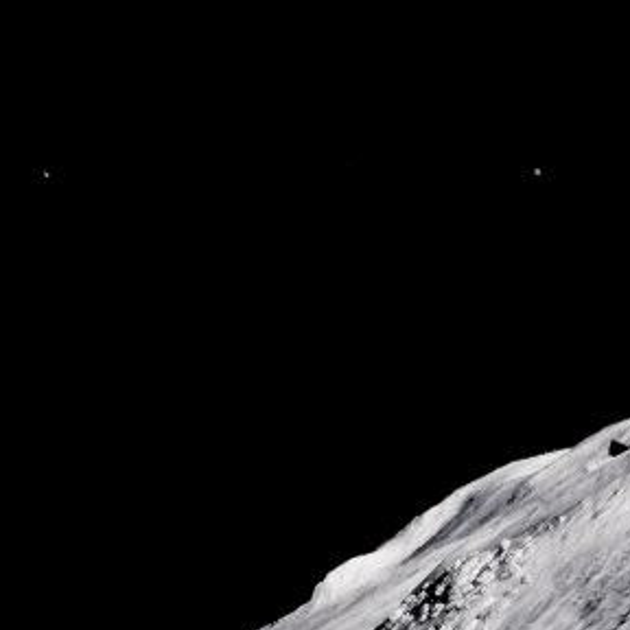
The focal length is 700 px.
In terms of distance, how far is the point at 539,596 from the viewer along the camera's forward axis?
101 feet

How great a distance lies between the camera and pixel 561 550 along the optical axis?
34054 millimetres

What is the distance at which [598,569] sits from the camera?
2911 centimetres

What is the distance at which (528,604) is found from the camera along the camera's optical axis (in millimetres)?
30659

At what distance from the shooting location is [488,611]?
32.4 metres

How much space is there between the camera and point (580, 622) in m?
25.1

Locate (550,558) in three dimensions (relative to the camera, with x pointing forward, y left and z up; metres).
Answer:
(33.94, -12.42, -13.07)

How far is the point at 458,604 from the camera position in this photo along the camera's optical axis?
35.5 metres

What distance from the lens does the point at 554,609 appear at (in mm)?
28018

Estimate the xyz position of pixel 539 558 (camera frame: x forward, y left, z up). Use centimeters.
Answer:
(3489, -1213, -1340)

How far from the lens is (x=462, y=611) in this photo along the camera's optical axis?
3415cm

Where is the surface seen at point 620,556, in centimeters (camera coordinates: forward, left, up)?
(2899, -1407, -1128)
